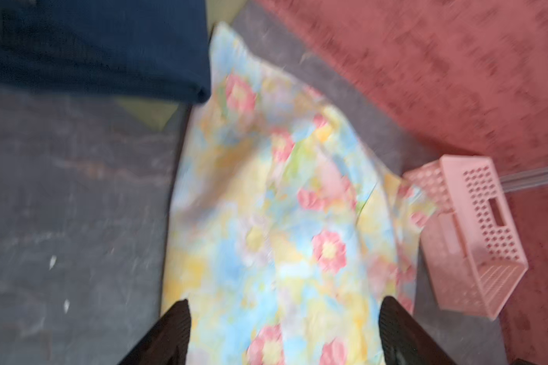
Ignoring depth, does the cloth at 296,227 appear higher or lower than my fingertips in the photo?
higher
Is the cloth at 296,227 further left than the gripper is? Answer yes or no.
no
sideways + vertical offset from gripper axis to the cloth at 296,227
1.4 cm to the right and 10.8 cm down
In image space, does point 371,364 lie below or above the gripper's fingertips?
below
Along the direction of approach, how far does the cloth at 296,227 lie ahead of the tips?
17.3 cm
